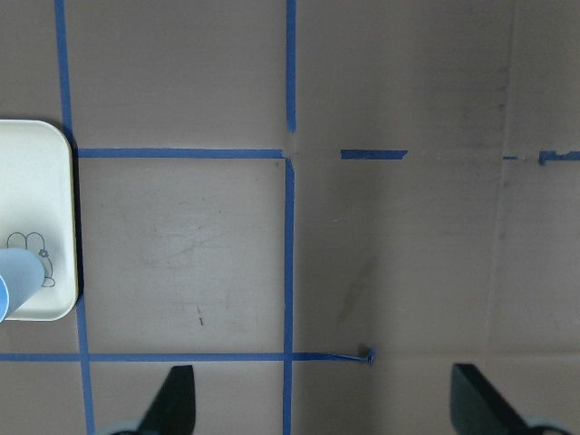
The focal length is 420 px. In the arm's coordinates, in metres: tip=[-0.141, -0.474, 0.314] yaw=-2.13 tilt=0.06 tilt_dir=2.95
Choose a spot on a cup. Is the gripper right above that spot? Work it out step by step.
Cup: at (21, 266)
Spot straight below the gripper: (297, 225)
Offset right in the image ≈ -0.289 m
Offset up in the image ≈ -0.034 m
Image right, in the arm's axes = (cos(yaw), sin(yaw)) = (cos(-2.13), sin(-2.13)) = (-0.531, -0.848)
Image up, in the arm's axes = (-sin(yaw), cos(yaw)) = (0.848, -0.531)
Move = offset right × image right + offset up × image up = -0.289 × (-0.531, -0.848) + (-0.034) × (0.848, -0.531) = (0.125, 0.263) m
Goal = tip + move = (-0.141, -0.474) + (0.125, 0.263) = (-0.016, -0.211) m
Length of the move = √(0.125² + 0.263²) = 0.291 m
Lined up (within 0.02 m)? 0.291 ≥ 0.02, so no
